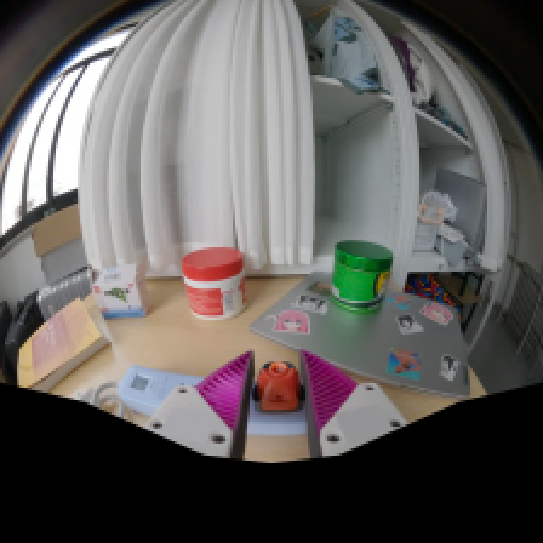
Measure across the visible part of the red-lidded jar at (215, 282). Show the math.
Real size ≈ 8.5 cm
Opposite edges: (186, 285), (244, 281)
Size in pixels = √((244 - 186)² + (285 - 281)²) = 58 px
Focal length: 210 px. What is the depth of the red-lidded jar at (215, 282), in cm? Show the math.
Depth = focal length · real size / size in pixels = 210 · 8.5 / 58 = 30.8 cm
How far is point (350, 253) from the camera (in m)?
0.278
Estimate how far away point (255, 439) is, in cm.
14.0
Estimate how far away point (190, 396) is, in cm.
8.6
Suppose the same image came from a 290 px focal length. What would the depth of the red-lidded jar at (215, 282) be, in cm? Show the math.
Depth = focal length · real size / size in pixels = 290 · 8.5 / 58 = 42.5 cm
